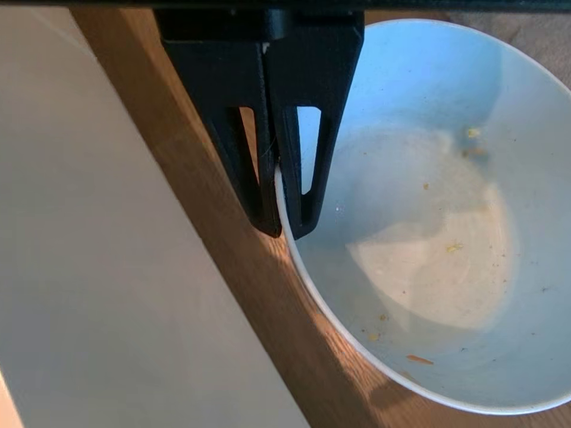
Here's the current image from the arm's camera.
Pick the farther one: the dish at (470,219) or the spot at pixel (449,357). the dish at (470,219)
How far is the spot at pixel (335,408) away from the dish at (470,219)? 462mm
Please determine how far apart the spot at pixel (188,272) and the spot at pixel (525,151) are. 327mm
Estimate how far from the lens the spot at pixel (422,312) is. 144mm
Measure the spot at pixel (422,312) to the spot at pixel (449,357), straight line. 20mm
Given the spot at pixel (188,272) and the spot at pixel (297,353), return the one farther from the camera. the spot at pixel (297,353)
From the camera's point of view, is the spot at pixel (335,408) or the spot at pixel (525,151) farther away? the spot at pixel (335,408)
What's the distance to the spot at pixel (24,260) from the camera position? 227mm
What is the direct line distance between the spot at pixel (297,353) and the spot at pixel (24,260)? 408mm
